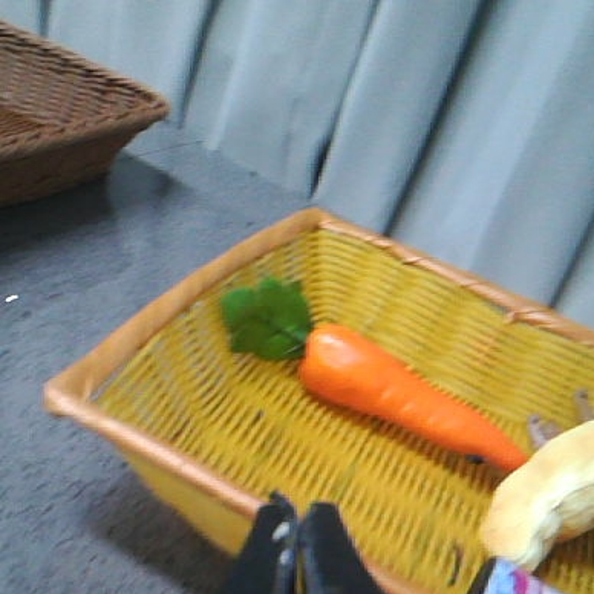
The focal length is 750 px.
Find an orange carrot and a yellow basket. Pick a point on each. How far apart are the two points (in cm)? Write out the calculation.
Orange carrot: pixel (346, 368), depth: about 40.8 cm
Yellow basket: pixel (218, 427), depth: about 37.5 cm
Difference in the image plane: about 7.3 cm
Depth difference = 40.8 - 37.5 = 3.3 cm
Total distance = sqrt(difference in the image plane^2 + depth difference^2) = sqrt(7.3^2 + 3.3^2) = 8.0 cm
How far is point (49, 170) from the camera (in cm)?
50.7
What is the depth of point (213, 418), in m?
0.377
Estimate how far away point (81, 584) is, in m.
0.291
